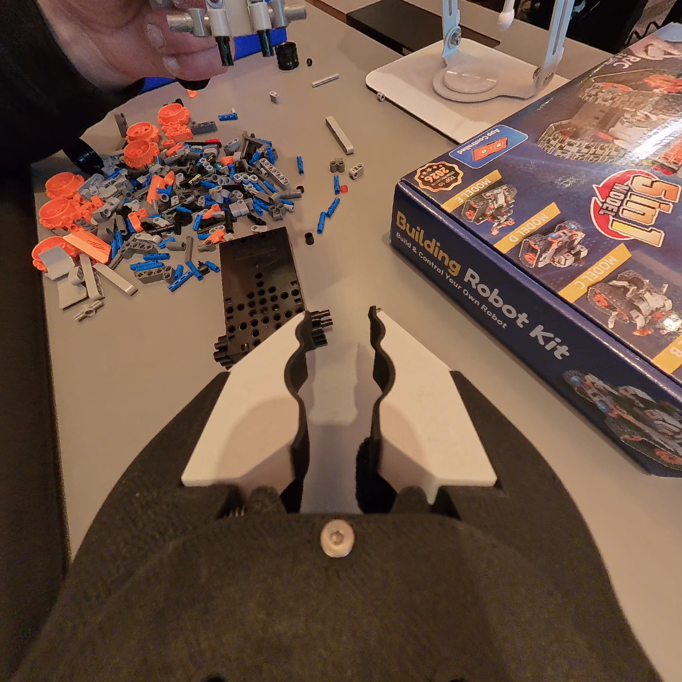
> Which is farther away in this picture, the point at <620, 619> or the assembly at <228, 20>?
the assembly at <228, 20>
> How far into the scene is the blue kit box at <553, 239>, counting from the camera in inches?
6.3 inches
> Quick one: the black block at <258, 291> nearer the lens than the point at <357, 16>? True or false?
true
> Which one is deeper in the image, the point at <146, 218> or the point at <438, 286>?
the point at <146, 218>
> Tell me the distance between the black block at <258, 291> and the point at <641, 616>. Answer in inches.
10.7 inches
> Which object lies further away from the lens, the point at <659, 316> or the point at <93, 163>?
the point at <93, 163>
